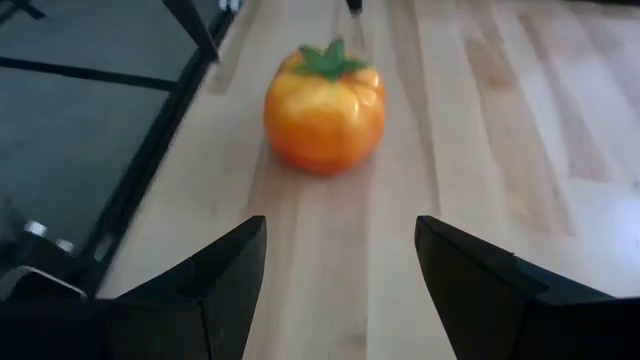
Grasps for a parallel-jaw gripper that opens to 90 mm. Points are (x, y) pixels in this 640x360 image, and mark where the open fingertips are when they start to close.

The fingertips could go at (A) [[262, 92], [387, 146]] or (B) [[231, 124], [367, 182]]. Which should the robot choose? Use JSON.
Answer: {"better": "A", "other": "slips"}

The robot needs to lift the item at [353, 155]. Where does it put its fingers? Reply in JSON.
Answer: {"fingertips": [[252, 109], [394, 123]]}

